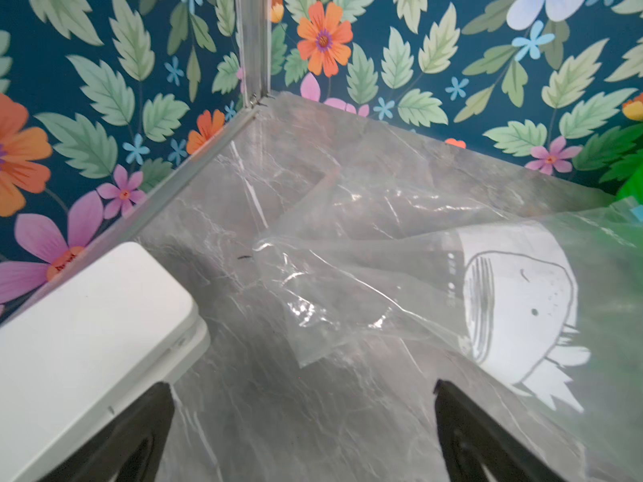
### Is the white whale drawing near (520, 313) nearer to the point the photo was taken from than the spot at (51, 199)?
yes

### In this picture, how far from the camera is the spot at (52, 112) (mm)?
220 mm

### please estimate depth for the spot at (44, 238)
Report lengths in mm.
235 mm

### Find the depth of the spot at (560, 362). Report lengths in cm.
16.7 cm

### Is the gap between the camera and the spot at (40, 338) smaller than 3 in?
no

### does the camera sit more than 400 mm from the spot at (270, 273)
no

